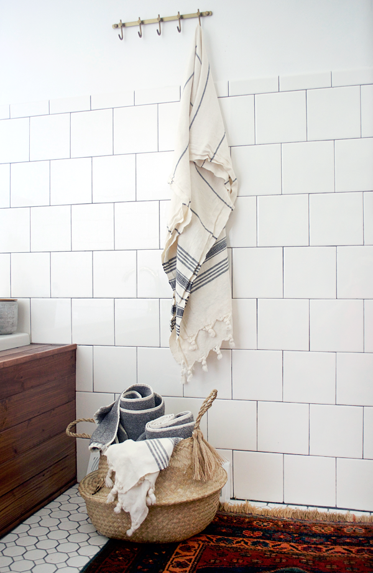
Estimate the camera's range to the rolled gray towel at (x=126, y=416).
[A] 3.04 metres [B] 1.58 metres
[B]
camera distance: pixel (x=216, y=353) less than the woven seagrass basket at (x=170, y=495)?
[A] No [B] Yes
[A]
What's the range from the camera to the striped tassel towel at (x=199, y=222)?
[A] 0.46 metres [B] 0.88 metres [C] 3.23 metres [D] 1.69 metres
[D]
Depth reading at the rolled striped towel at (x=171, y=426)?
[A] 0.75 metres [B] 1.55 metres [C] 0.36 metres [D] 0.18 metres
[B]
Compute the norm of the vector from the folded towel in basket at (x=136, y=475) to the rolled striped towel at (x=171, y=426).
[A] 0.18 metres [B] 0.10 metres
[A]
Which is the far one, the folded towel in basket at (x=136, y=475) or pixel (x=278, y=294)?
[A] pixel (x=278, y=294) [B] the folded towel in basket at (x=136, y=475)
[A]
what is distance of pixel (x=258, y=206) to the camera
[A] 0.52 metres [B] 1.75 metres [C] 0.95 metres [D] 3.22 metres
[B]
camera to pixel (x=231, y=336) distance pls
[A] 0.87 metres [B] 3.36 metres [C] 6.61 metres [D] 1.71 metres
[D]
